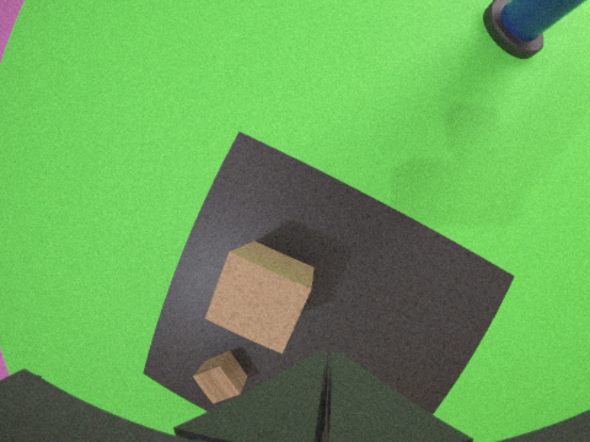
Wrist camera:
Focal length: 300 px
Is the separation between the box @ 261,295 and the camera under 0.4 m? Yep
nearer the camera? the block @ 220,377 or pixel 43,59 The block @ 220,377
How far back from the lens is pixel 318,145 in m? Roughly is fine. 0.28 m
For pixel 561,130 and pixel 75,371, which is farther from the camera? Pixel 75,371
